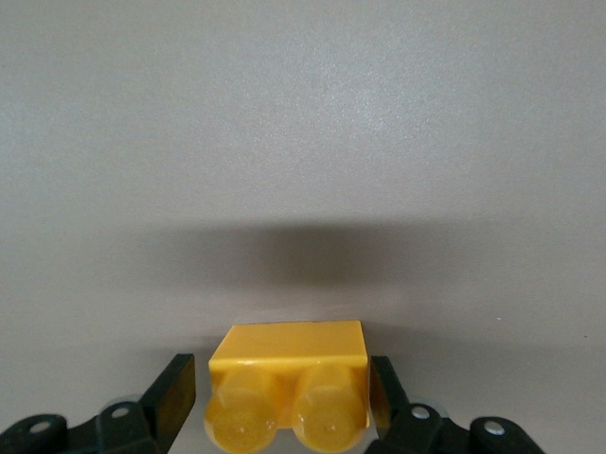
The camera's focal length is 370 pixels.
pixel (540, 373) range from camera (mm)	173
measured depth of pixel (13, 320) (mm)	183
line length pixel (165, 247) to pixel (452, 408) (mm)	159
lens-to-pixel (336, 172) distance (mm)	164
